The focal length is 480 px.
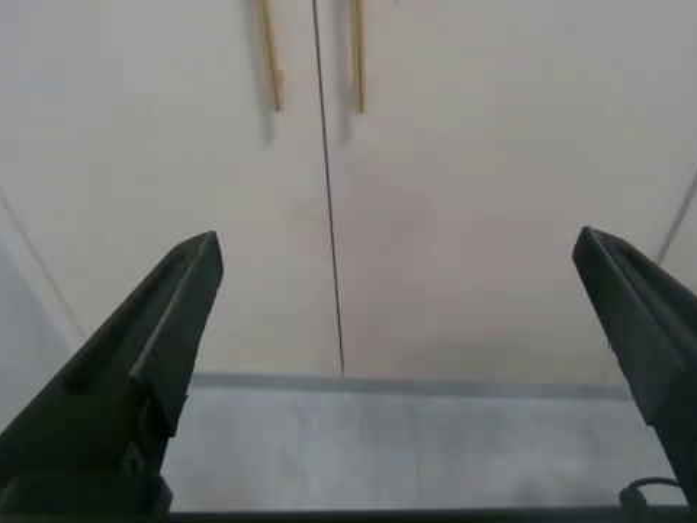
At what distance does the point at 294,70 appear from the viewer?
0.474 m

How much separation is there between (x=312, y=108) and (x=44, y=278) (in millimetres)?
478

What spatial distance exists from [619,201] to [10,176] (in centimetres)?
73.2

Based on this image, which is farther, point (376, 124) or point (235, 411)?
point (235, 411)

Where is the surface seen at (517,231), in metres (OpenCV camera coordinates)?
(0.215, -0.038, 0.586)

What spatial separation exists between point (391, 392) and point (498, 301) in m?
0.340

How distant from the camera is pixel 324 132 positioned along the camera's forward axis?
20.36 inches

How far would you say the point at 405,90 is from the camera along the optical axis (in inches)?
18.86

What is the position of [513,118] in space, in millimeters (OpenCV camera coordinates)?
(175, -151, 489)

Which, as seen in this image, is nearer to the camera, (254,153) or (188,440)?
(254,153)

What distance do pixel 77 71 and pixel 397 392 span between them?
0.721 meters

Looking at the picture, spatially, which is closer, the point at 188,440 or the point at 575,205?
the point at 575,205

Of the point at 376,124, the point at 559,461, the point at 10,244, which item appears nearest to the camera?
the point at 376,124

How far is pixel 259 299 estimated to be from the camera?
697mm

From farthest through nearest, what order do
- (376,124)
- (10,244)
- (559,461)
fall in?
(559,461)
(10,244)
(376,124)

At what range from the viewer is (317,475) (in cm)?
80.0

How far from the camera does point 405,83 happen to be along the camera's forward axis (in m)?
0.475

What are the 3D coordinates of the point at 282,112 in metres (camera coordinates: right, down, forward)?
(-0.069, -0.159, 0.504)

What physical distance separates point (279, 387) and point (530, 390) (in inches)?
19.22

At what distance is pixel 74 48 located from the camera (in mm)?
472

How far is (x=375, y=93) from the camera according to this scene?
483 mm

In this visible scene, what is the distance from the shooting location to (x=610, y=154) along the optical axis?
0.508 m

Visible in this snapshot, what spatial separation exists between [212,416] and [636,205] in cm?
78.5
